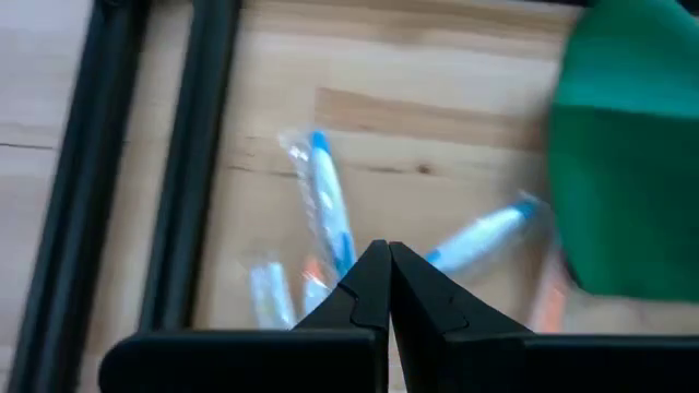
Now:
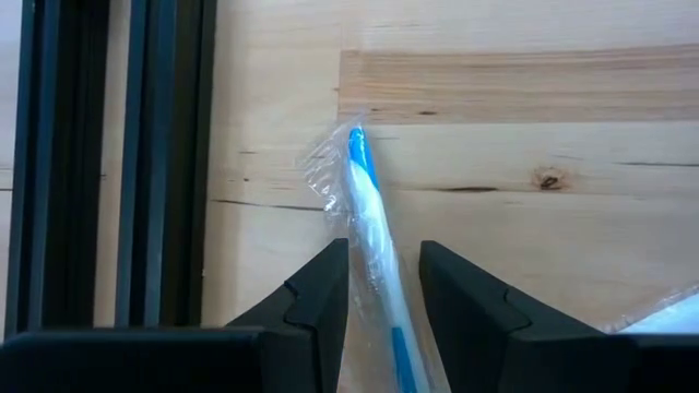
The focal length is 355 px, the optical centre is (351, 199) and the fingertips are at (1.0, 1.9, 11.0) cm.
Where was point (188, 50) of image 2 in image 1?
[221, 72]
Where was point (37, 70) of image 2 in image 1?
[98, 63]
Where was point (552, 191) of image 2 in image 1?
[425, 174]
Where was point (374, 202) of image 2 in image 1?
[333, 179]
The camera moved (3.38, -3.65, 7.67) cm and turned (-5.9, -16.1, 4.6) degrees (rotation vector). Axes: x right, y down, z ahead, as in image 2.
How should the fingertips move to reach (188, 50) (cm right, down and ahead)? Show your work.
Match in image 1: (221, 72)
Lens distortion: small
With the camera's turn undone = (221, 72) rotated by (5.9, 16.1, -4.6) degrees = (312, 46)
Shift in x = 312 − 188 = 124 px
Pixels from centre = 312 − 351 = -39 px
Depth = (focal length × move right − pixels from centre × move ahead) ÷ shift = (355 × 3.38 − (-39) × 7.67) ÷ 124 = (1199.9 − (-299.13)) ÷ 124 = 1499.03 ÷ 124 = 12.1 cm
Right of the camera = (x − centre x) × depth ÷ focal length = (188 − 351) × 12.1 ÷ 355 = -5.6 cm
Down from the camera = (y − centre y) × depth ÷ focal length = (50 − 199) × 12.1 ÷ 355 = -5.1 cm
Offset = (right, down, depth) − fingertips = (-5.6, -5.1, 12.1) − (1.0, 1.9, 11.0) = (-6.6, -7.0, 1.1) cm
If I closed now, would that point be between the fingertips? no
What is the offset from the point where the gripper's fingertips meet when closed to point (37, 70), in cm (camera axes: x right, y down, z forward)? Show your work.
Match in image 1: (98, 63)
Lens distortion: small
With the camera's turn undone = (98, 63) rotated by (5.9, 16.1, -4.6) degrees = (210, 58)
Shift in x = 210 − 37 = 173 px
Pixels from centre = 210 − 351 = -141 px
Depth = (focal length × move right − pixels from centre × move ahead) ÷ shift = (355 × 3.38 − (-141) × 7.67) ÷ 173 = (1199.9 − (-1081.47)) ÷ 173 = 2281.37 ÷ 173 = 13.2 cm
Right of the camera ≈ -11.8 cm
Down from the camera ≈ -4.9 cm
Offset = (right, down, depth) − fingertips = (-11.8, -4.9, 13.2) − (1.0, 1.9, 11.0) = (-12.8, -6.8, 2.2) cm
If I closed now, would that point be between the fingertips? no
